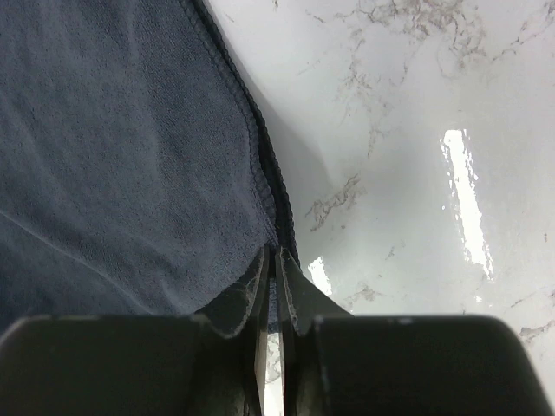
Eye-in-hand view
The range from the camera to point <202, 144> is 7.5 inches.
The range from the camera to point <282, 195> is 7.1 inches.
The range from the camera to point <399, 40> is 5.8 inches.
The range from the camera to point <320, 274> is 7.7 inches.
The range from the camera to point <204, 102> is 7.2 inches.
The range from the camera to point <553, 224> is 5.8 inches.
